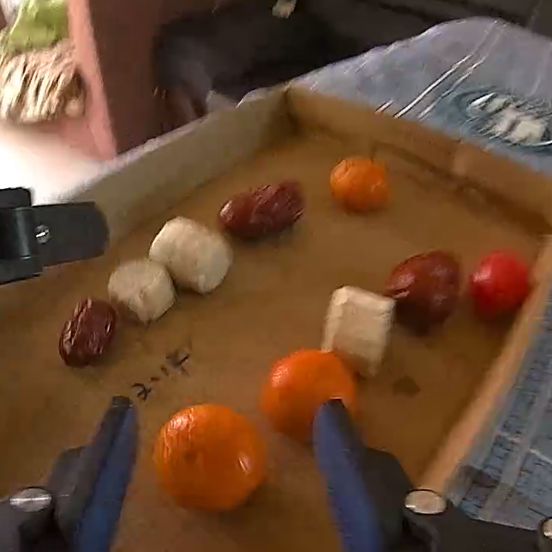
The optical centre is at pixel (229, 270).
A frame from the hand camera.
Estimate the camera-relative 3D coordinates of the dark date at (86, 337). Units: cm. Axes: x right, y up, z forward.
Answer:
-5.7, -2.1, 19.4
